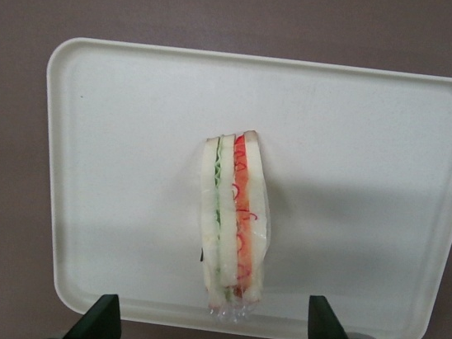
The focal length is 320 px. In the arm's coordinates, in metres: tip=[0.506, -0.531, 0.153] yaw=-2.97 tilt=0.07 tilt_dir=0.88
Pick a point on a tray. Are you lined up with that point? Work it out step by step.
Tray: pixel (369, 149)
Going straight down, the gripper lands at: (226, 256)
Gap right in the picture ≈ 0.122 m
Gap up in the picture ≈ 0.066 m
Picture right, in the arm's axes = (cos(yaw), sin(yaw)) = (cos(-2.97), sin(-2.97)) = (-0.985, -0.171)
Picture up, in the arm's axes = (-sin(yaw), cos(yaw)) = (0.171, -0.985)
Move = gap right × picture right + gap up × picture up = 0.122 × (-0.985, -0.171) + 0.066 × (0.171, -0.985) = (-0.109, -0.086) m
Target = tip + move = (0.506, -0.531) + (-0.109, -0.086) = (0.397, -0.617) m
Length of the move = √((-0.109)² + (-0.086)²) = 0.139 m
Lined up (within 0.02 m)? 0.139 ≥ 0.02, so no
